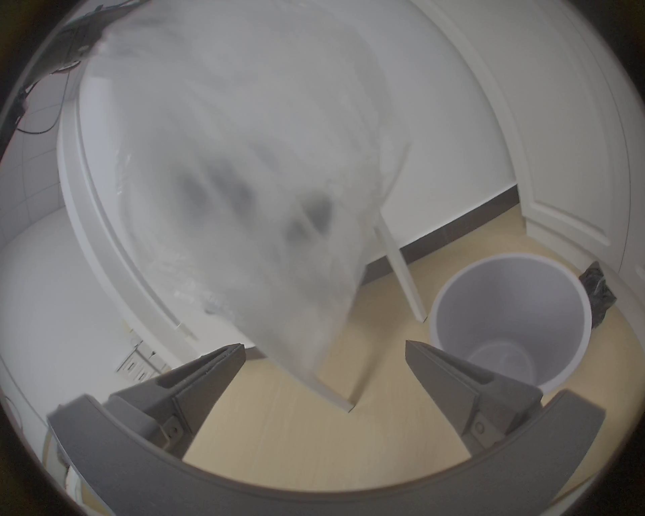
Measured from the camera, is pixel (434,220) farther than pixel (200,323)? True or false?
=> False.
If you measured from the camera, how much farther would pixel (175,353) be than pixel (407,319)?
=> Approximately 341 mm.
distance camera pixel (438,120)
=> Approximately 456 mm.
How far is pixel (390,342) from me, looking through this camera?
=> Approximately 485 mm.
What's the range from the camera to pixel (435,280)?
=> Approximately 567 mm.
